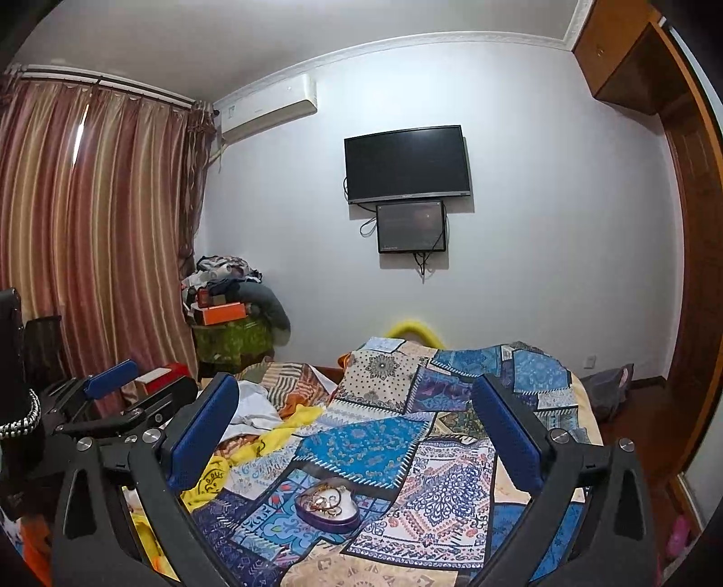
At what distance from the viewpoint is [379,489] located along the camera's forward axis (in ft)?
1.312

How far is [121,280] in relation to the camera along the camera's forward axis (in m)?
1.380

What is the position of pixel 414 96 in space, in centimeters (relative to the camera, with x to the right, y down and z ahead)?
(40.4, -131.1, 142.9)

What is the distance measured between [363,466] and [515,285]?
1.411 m

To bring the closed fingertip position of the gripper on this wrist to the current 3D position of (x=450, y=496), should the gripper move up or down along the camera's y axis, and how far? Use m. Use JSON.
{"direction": "down", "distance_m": 0.253}

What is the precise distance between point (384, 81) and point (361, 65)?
256 millimetres

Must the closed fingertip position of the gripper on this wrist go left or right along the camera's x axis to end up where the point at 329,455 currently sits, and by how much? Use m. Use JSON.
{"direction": "left", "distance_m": 0.045}

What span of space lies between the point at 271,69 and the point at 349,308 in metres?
2.024

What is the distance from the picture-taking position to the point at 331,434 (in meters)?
0.544

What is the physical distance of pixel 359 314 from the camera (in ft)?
5.974

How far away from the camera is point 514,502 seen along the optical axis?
0.272 meters

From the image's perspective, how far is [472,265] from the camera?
1519mm

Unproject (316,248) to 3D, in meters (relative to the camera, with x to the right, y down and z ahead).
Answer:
(-0.243, -0.338, 1.851)

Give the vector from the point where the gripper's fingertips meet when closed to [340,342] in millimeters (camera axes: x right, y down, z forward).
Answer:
(-78, 260, 1775)

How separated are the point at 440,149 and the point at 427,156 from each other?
0.293 ft

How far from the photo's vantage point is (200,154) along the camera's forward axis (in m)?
1.948

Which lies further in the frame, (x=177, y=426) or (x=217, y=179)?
(x=217, y=179)

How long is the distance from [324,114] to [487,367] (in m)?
1.858

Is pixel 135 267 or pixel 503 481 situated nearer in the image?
pixel 503 481

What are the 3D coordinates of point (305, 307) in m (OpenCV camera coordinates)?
(-0.327, 0.062, 1.953)

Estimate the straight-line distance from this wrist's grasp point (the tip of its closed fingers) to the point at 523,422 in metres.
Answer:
0.079

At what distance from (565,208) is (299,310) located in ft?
6.271

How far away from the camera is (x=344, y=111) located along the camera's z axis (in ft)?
5.274

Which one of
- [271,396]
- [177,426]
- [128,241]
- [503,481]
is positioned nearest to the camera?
[177,426]

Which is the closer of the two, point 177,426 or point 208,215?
point 177,426

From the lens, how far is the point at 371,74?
148.3 cm

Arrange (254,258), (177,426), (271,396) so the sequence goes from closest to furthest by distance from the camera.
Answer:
(177,426)
(271,396)
(254,258)
